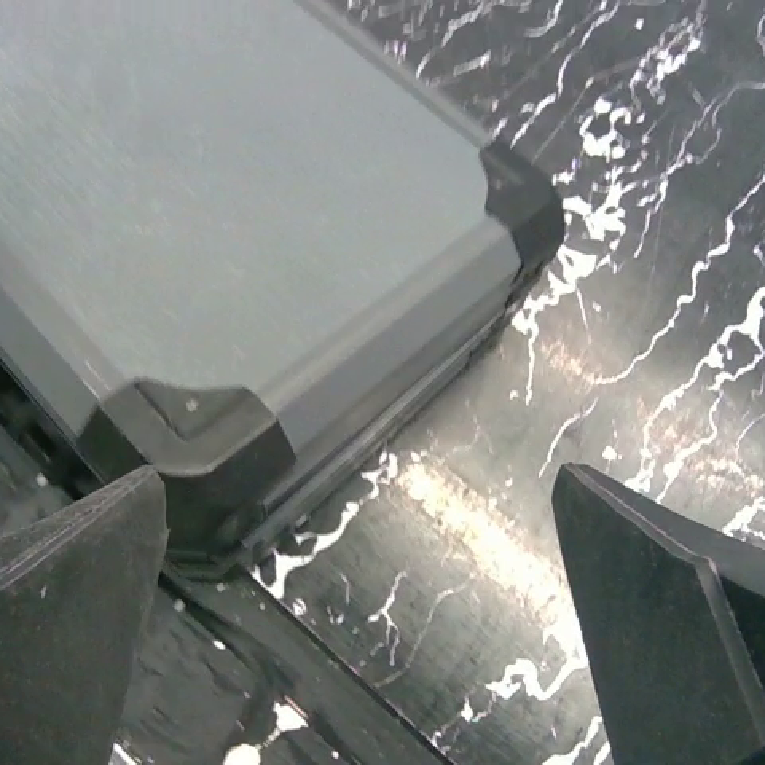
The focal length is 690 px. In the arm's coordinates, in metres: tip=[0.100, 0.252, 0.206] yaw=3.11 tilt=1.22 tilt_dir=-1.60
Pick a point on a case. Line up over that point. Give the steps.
Case: pixel (231, 239)
Where the gripper would land: (354, 564)
Error right in the picture ~ -0.042 m
Error up in the picture ~ 0.103 m
Picture right, in the arm's axes = (cos(yaw), sin(yaw)) = (cos(3.11), sin(3.11)) = (-1.000, 0.032)
Picture up, in the arm's axes = (-sin(yaw), cos(yaw)) = (-0.032, -1.000)
Move = error right * picture right + error up * picture up = -0.042 * (-1.000, 0.032) + 0.103 * (-0.032, -1.000) = (0.039, -0.104) m
Target = tip + move = (0.100, 0.252) + (0.039, -0.104) = (0.139, 0.148) m
Distance to move = sqrt(0.039**2 + (-0.104)**2) = 0.111 m
Lined up before the move (within 0.02 m)? 0.111 >= 0.02, so no
